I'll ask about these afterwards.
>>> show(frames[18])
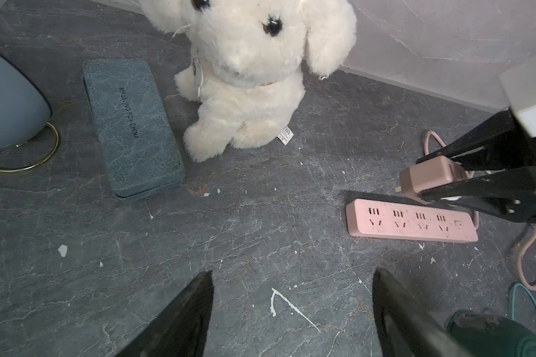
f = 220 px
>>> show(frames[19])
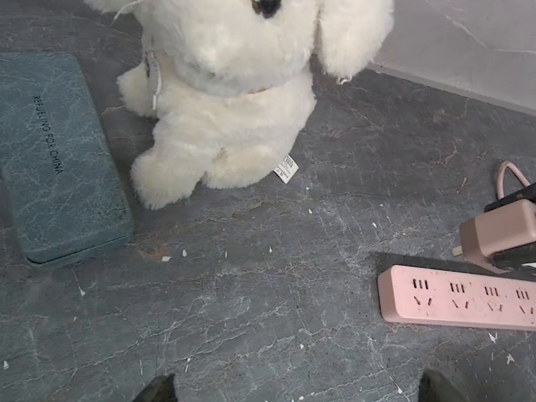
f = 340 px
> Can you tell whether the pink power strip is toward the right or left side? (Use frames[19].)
Right
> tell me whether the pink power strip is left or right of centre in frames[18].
Right
